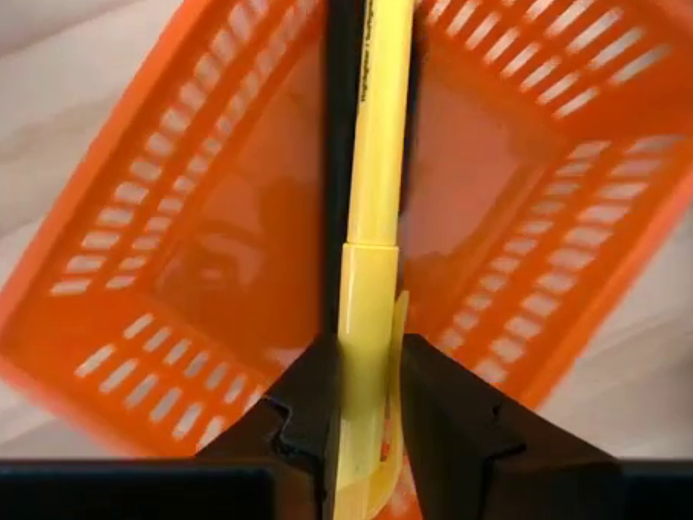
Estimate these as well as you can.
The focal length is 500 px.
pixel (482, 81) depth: 156 mm.
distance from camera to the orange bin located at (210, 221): 157 mm.
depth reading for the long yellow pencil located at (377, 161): 98 mm.
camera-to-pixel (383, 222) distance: 98 mm.
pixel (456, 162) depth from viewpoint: 160 mm.
